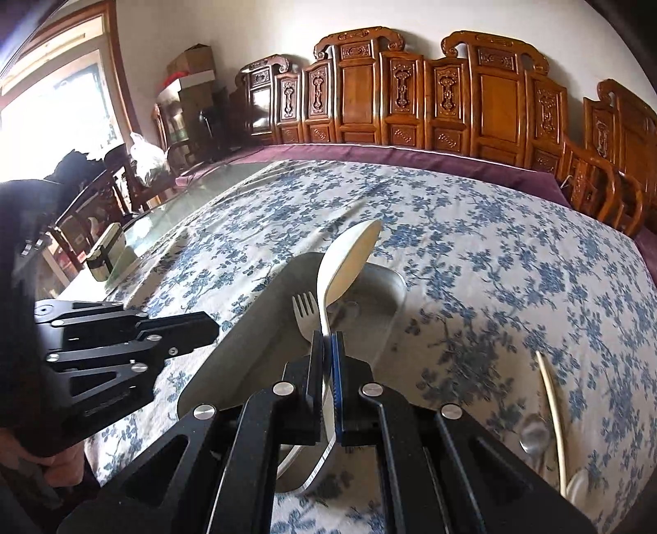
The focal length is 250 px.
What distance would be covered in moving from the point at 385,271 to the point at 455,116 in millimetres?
1091

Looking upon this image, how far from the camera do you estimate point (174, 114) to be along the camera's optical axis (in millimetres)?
1321

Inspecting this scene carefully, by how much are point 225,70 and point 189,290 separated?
1989 mm

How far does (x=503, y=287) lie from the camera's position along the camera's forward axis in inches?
10.02

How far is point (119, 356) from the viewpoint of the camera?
0.085 meters

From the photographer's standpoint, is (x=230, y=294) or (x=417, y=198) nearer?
(x=230, y=294)

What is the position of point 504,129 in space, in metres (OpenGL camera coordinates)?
(0.778, 0.648, -0.758)

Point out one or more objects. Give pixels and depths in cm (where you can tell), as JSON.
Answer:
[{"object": "pale chopstick", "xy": [554, 410]}, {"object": "metal spoon", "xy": [533, 435]}, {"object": "blue-flowered tablecloth", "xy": [492, 255], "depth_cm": 29.7}, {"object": "large white rice spoon", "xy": [347, 263], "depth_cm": 13.9}, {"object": "white plastic fork", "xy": [304, 316], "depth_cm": 24.5}, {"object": "grey metal tray", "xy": [230, 353], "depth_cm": 20.6}]

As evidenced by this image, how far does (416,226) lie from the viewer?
368 millimetres

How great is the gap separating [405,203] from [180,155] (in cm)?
163.8

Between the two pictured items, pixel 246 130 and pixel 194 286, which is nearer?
pixel 194 286

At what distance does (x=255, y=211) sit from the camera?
488 mm

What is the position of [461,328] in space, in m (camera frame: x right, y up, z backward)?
(0.138, -0.053, -0.229)

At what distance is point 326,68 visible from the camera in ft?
3.435

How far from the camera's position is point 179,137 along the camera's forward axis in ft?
4.689

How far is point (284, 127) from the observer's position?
1377 millimetres

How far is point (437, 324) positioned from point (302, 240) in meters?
0.232

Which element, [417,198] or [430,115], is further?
[430,115]
